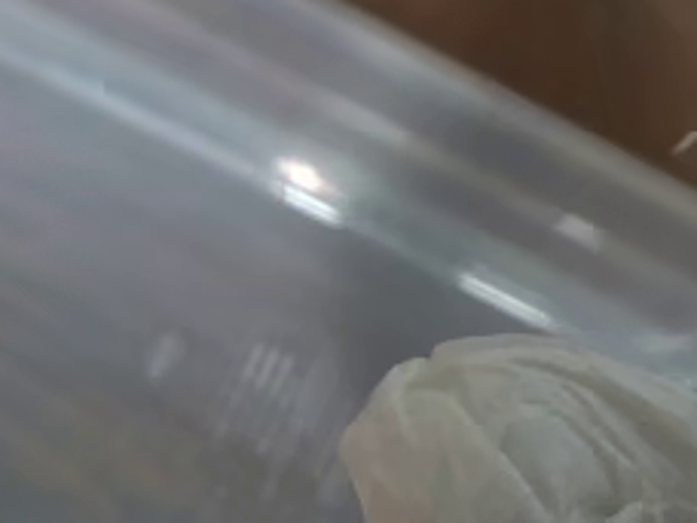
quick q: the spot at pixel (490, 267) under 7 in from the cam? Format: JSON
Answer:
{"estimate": false}
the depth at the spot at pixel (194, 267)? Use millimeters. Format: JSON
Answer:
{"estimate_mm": 288}
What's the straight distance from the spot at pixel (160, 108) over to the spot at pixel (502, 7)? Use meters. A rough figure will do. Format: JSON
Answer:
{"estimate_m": 0.11}
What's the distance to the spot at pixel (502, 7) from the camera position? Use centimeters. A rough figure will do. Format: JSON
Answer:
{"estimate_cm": 32}
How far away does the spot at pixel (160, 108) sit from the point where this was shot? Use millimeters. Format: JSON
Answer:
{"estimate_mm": 293}
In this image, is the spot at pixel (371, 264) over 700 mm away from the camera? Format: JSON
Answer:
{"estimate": false}
